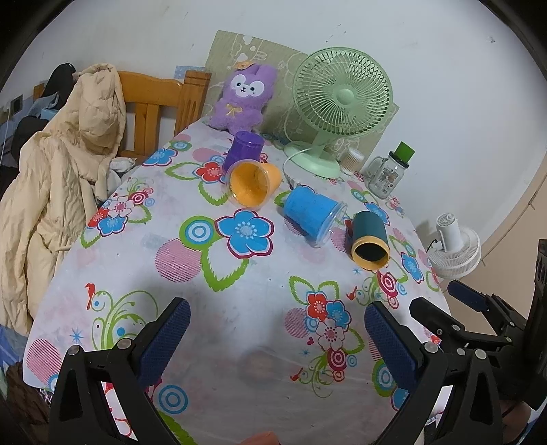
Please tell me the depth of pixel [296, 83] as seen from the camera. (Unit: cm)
35.0 cm
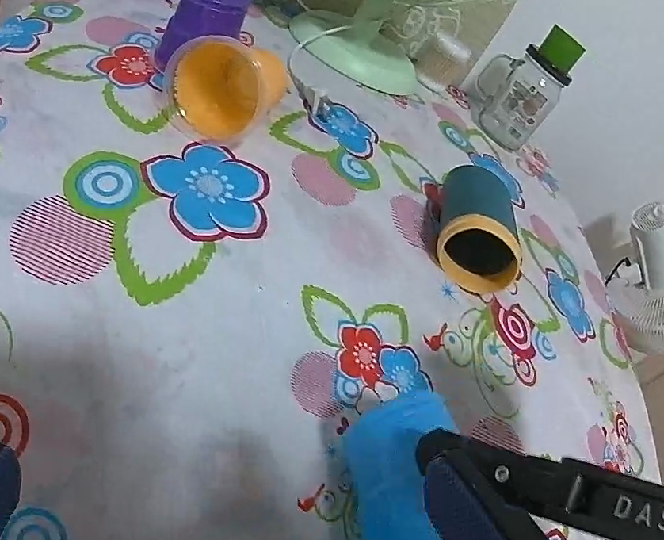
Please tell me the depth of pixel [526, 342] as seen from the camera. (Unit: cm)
37.7 cm
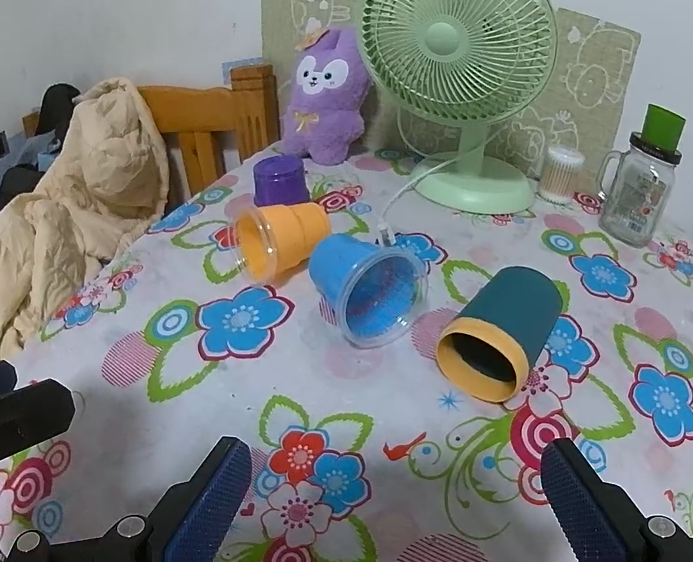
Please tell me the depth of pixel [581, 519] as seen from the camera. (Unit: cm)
7.1 cm
